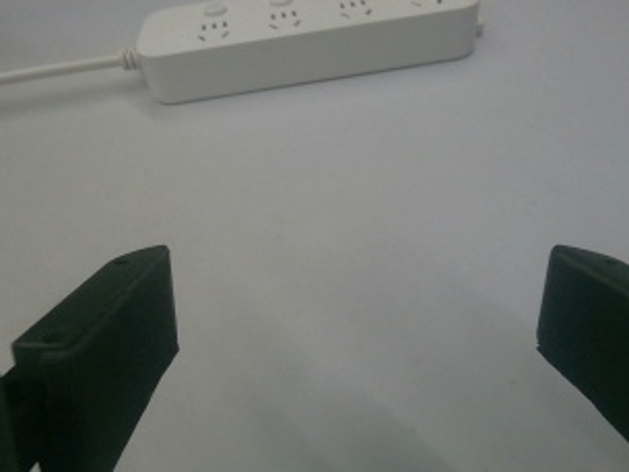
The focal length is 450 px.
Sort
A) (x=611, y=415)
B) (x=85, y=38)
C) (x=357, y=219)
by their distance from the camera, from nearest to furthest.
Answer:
1. (x=611, y=415)
2. (x=357, y=219)
3. (x=85, y=38)

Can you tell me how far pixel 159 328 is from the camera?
8.2 cm

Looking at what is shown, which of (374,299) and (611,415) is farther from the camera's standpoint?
(374,299)

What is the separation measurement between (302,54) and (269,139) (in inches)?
2.29

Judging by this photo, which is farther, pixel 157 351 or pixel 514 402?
pixel 514 402

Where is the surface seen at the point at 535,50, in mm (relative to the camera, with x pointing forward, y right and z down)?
(278, 136, -115)

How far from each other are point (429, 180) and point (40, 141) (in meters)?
0.221

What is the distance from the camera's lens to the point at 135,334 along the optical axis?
74 millimetres

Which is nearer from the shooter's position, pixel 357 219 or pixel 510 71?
pixel 357 219

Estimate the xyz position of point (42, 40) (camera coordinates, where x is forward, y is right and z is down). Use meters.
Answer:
(0.354, -0.218, -0.157)

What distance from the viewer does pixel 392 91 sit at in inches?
10.26

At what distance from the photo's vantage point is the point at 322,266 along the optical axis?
181 millimetres

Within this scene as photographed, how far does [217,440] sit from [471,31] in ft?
0.828

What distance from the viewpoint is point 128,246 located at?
19.7 centimetres

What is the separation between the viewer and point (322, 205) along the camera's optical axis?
0.669ft

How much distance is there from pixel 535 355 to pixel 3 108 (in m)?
0.332

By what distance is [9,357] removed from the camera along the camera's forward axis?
0.163 metres

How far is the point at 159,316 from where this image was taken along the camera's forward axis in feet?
0.270

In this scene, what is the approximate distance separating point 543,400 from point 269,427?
0.086 meters

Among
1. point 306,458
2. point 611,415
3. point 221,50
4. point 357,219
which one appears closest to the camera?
point 611,415

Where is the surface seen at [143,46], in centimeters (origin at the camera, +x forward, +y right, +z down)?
(25.7, -9.9, -11.0)

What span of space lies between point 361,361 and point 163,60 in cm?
19.9

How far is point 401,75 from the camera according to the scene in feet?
0.892
